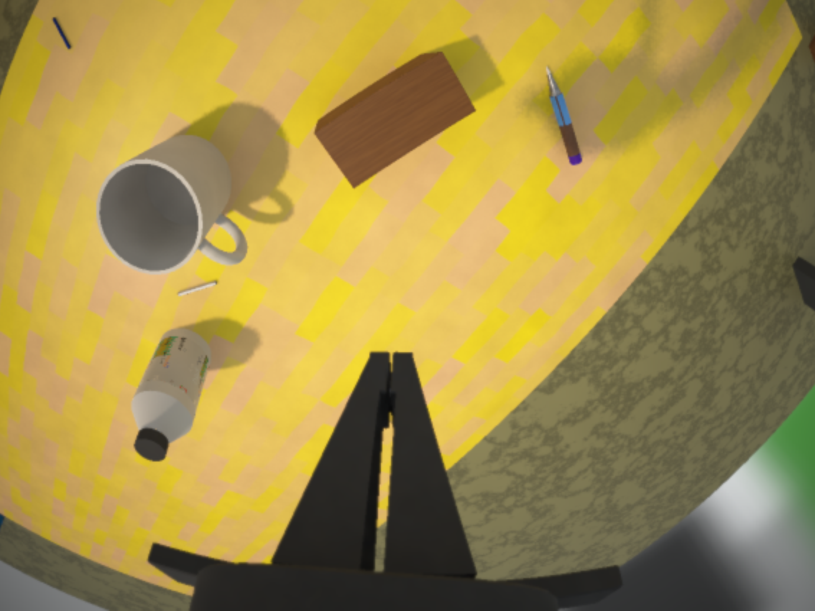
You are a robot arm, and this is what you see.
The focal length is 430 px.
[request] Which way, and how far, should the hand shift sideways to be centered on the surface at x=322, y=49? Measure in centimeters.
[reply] 7.5 cm left.
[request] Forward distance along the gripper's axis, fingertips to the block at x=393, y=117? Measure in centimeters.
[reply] 19.7 cm.
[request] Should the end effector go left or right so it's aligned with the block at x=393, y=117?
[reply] Left.
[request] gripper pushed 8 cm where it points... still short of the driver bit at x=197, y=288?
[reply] Yes.
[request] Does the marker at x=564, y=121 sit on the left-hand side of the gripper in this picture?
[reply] No.
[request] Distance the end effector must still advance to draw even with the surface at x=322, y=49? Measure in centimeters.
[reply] 26.7 cm.
